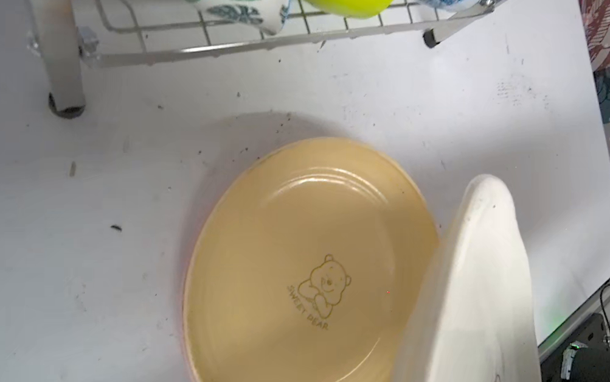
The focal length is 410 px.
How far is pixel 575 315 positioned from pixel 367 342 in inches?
13.88

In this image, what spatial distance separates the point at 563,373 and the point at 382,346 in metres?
0.28

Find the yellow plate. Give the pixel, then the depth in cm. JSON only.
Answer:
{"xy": [304, 282], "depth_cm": 29.8}

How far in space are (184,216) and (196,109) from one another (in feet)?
0.22

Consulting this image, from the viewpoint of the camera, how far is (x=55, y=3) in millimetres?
160

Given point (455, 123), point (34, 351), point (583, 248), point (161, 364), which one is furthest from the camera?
point (583, 248)

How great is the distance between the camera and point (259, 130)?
1.027 ft

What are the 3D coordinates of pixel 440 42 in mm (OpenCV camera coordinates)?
(138, -140, 395)

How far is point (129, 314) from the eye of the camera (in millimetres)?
266

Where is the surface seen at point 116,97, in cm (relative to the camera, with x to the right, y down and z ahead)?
(-10.8, -5.2, 27.6)

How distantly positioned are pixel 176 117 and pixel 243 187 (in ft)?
0.22

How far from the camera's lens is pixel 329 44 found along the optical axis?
1.142 ft

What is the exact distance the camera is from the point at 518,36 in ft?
1.58

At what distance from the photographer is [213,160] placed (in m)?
0.30

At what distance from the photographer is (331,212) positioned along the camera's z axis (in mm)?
304

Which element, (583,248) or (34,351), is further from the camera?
(583,248)

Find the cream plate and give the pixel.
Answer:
[480,312]

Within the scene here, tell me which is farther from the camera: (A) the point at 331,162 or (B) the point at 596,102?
(B) the point at 596,102

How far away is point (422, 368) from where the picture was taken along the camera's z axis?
3.23 inches
